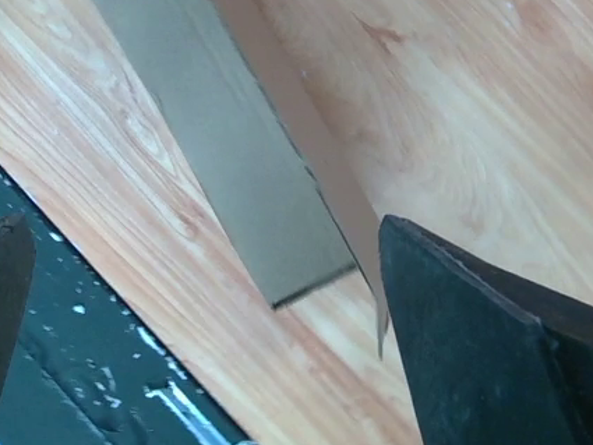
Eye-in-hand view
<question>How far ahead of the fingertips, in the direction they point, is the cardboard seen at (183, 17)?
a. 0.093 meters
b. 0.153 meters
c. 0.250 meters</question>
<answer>a</answer>
